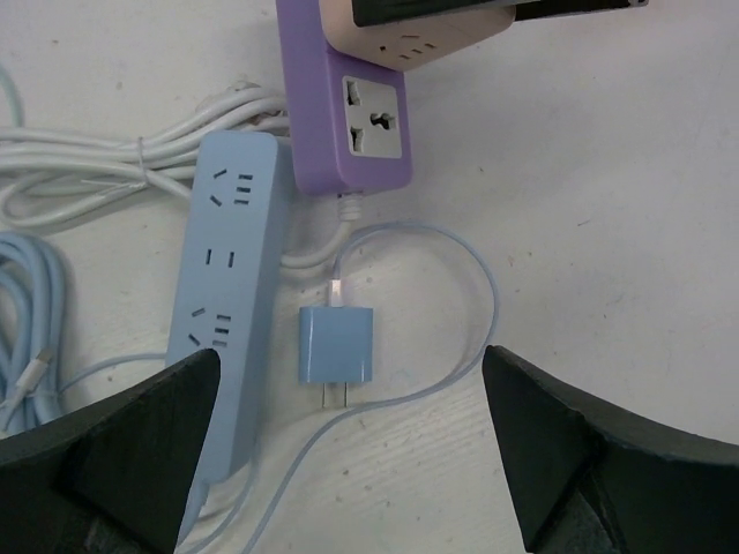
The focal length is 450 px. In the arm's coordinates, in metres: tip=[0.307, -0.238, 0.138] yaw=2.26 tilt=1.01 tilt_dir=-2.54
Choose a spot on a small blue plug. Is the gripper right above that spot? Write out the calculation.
Small blue plug: at (336, 346)
Spot straight below the gripper: (334, 354)
Error right in the image ~ 0.001 m
Error up in the image ~ 0.004 m
Image right, in the arm's axes = (cos(yaw), sin(yaw)) = (cos(2.26), sin(2.26)) = (-0.636, 0.772)
Image up, in the arm's axes = (-sin(yaw), cos(yaw)) = (-0.772, -0.636)
Move = error right * image right + error up * image up = 0.001 * (-0.636, 0.772) + 0.004 * (-0.772, -0.636) = (-0.004, -0.002) m
Goal = tip + move = (0.307, -0.238) + (-0.004, -0.002) = (0.303, -0.240) m
Length of the move = sqrt((-0.004)**2 + (-0.002)**2) = 0.004 m
Lined up (within 0.02 m)? 0.004 < 0.02, so yes
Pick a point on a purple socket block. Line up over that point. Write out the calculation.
Purple socket block: at (346, 110)
Spot straight below the gripper: (334, 354)
Error right in the image ~ -0.001 m
Error up in the image ~ 0.101 m
Image right, in the arm's axes = (cos(yaw), sin(yaw)) = (cos(2.26), sin(2.26)) = (-0.636, 0.772)
Image up, in the arm's axes = (-sin(yaw), cos(yaw)) = (-0.772, -0.636)
Move = error right * image right + error up * image up = -0.001 * (-0.636, 0.772) + 0.101 * (-0.772, -0.636) = (-0.077, -0.065) m
Goal = tip + move = (0.307, -0.238) + (-0.077, -0.065) = (0.230, -0.303) m
Length of the move = sqrt((-0.077)**2 + (-0.065)**2) = 0.101 m
Lined up before the move (within 0.02 m)? 0.101 >= 0.02, so no
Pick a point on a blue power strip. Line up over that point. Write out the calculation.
Blue power strip: at (225, 312)
Spot straight below the gripper: (334, 354)
Error right in the image ~ -0.057 m
Error up in the image ~ 0.022 m
Image right, in the arm's axes = (cos(yaw), sin(yaw)) = (cos(2.26), sin(2.26)) = (-0.636, 0.772)
Image up, in the arm's axes = (-sin(yaw), cos(yaw)) = (-0.772, -0.636)
Move = error right * image right + error up * image up = -0.057 * (-0.636, 0.772) + 0.022 * (-0.772, -0.636) = (0.019, -0.058) m
Goal = tip + move = (0.307, -0.238) + (0.019, -0.058) = (0.326, -0.296) m
Length of the move = sqrt(0.019**2 + (-0.058)**2) = 0.061 m
Lined up before the move (within 0.02 m)? 0.061 >= 0.02, so no
